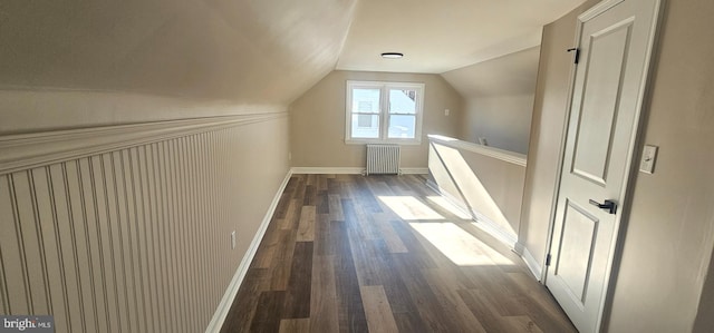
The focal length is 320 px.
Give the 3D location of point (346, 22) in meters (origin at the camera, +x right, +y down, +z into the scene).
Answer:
(-0.08, -1.13, 2.53)

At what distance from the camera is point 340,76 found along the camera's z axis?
20.1 feet

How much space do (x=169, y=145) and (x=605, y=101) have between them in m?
2.27

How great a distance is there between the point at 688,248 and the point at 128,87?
7.03ft

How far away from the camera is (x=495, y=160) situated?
11.4 feet

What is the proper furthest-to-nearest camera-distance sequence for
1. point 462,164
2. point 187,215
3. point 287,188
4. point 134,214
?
point 287,188, point 462,164, point 187,215, point 134,214

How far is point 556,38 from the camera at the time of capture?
2531mm

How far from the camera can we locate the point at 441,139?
16.0 feet

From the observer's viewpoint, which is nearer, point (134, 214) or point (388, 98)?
point (134, 214)

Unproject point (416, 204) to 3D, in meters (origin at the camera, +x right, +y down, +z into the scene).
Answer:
(0.83, 0.53, 4.51)

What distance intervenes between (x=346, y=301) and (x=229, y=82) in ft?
5.17

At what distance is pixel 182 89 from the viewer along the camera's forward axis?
1.28 metres

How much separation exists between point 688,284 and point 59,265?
84.1 inches

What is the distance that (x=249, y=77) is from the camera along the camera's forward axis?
1.96m

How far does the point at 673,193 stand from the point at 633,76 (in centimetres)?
62

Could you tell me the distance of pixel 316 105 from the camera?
20.2 ft

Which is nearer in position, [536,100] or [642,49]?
[642,49]

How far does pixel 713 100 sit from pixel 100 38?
2.02 m

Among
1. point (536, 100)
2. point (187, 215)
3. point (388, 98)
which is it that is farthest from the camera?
point (388, 98)

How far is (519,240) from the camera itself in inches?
119

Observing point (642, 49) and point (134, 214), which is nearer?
point (134, 214)

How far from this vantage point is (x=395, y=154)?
20.9 ft

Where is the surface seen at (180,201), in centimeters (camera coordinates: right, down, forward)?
(-77, 15, 141)
